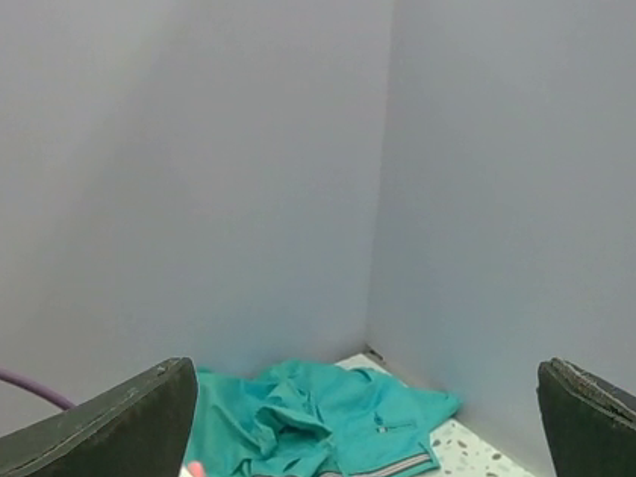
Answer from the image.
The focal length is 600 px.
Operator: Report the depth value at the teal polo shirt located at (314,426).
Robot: ~89.9 centimeters
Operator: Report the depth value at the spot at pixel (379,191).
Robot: ~117.1 centimeters
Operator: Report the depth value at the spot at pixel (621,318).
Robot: ~77.6 centimeters
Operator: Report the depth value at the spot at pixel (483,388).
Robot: ~101.2 centimeters
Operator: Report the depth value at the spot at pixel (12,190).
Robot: ~80.4 centimeters
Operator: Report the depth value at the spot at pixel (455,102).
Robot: ~97.3 centimeters
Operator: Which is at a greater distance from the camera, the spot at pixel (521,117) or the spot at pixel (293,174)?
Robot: The spot at pixel (293,174)
